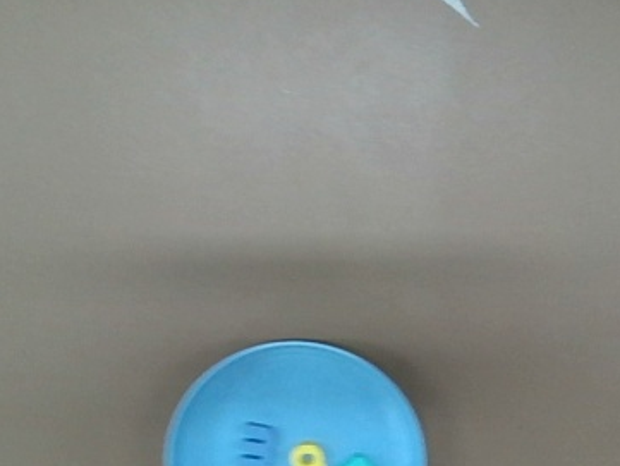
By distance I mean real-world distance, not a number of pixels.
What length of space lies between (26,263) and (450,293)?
326 millimetres

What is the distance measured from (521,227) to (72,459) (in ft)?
1.306

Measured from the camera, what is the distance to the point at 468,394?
51.6cm

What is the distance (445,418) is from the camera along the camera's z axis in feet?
1.703

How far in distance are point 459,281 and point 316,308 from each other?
0.112 metres

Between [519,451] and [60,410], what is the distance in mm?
367

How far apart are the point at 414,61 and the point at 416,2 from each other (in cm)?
4.1

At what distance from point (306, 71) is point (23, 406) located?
0.342 metres

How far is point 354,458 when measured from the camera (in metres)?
0.515

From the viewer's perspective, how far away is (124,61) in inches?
19.56

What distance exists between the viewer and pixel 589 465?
51.9cm

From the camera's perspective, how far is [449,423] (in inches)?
20.44

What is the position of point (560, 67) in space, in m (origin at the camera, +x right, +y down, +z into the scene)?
(0.185, -0.121, 0.487)

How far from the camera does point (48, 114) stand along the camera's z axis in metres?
0.503

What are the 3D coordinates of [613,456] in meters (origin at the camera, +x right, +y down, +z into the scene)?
(0.245, 0.180, 0.518)

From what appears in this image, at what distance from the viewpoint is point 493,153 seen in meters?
0.496

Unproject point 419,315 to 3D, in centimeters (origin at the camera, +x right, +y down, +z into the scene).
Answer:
(8.5, 6.4, 51.1)

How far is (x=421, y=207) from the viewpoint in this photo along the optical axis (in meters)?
0.502
